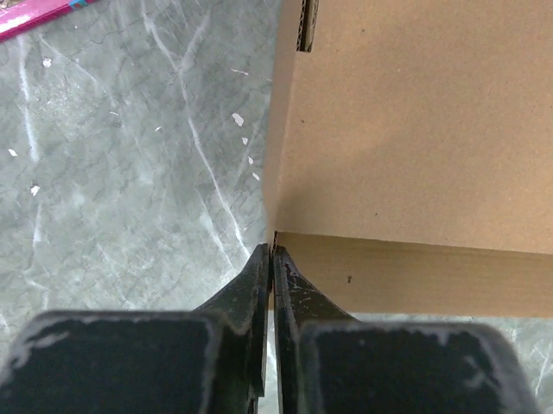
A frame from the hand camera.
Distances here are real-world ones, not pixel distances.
<question>What distance separates pixel 17,242 from pixel 522,31? No need to be exact.</question>
<answer>Approximately 238 millimeters.</answer>
<question>Would pixel 206,229 be more than 100 millimeters from the camera in this shot?</question>
<answer>Yes.</answer>
<question>How far is pixel 500,208 from where the picture was taken? No need to be exact.</question>
<answer>Approximately 123 millimeters.</answer>
<question>I'd like the distance from the camera to pixel 330,263. No need to be exact.</question>
<answer>Approximately 167 millimeters.</answer>
<question>Kindly provide the distance between pixel 206,229 and pixel 143,35. No need to be exact.</question>
<answer>Approximately 98 millimeters.</answer>
<question>how far between pixel 330,263 and pixel 500,208
No need to be exact.</question>
<answer>Approximately 76 millimeters.</answer>
<question>depth of pixel 17,242
No need to be exact.</question>
<answer>Approximately 176 millimeters.</answer>
<question>What's the camera depth reading for pixel 522,31? No need to be exact.</question>
<answer>Approximately 108 millimeters.</answer>
